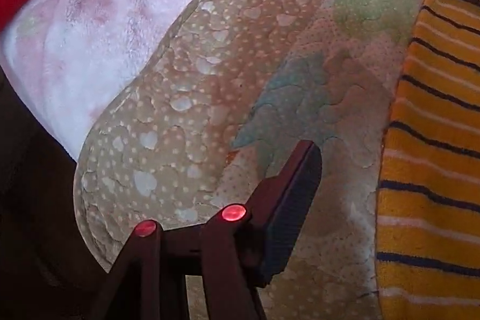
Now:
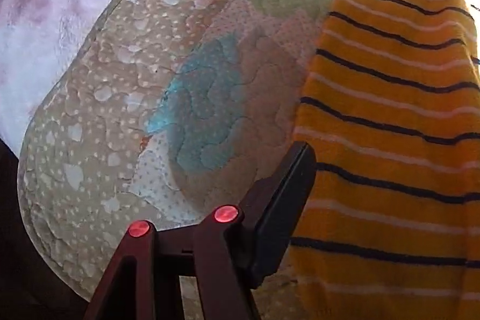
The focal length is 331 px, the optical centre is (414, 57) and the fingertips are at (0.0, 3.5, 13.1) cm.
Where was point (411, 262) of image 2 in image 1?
out of view
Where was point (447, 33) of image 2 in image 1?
out of view
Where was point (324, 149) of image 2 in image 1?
[413, 171]
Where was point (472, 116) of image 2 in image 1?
out of view
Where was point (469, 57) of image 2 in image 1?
out of view
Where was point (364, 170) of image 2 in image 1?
[447, 191]
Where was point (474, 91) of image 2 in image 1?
out of view
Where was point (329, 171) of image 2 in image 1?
[418, 192]
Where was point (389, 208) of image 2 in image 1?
[468, 227]
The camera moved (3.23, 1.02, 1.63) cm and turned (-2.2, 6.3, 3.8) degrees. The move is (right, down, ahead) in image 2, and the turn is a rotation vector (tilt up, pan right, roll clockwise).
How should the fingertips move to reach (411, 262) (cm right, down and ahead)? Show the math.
Match in image 1: out of view, so can't triangulate
Estimated depth: about 15.1 cm
Right of the camera: about -0.1 cm
Down from the camera: about 10.9 cm
Offset = (right, down, depth) - fingertips = (-0.1, 10.9, 15.1) - (0.0, 3.5, 13.1) = (-0.1, 7.4, 2.0) cm
Between the fingers? no
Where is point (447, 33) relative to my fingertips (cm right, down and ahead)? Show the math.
Match in image 1: out of view, so can't triangulate
Estimated depth: about 26.3 cm
Right of the camera = (x - centre x) * depth / focal length = (447 - 414) * 26.3 / 331 = 2.6 cm
Down from the camera = (y - centre y) * depth / focal length = (33 - 57) * 26.3 / 331 = -1.9 cm
Offset = (right, down, depth) - fingertips = (2.6, -1.9, 26.3) - (0.0, 3.5, 13.1) = (2.6, -5.4, 13.2) cm
Between the fingers? no
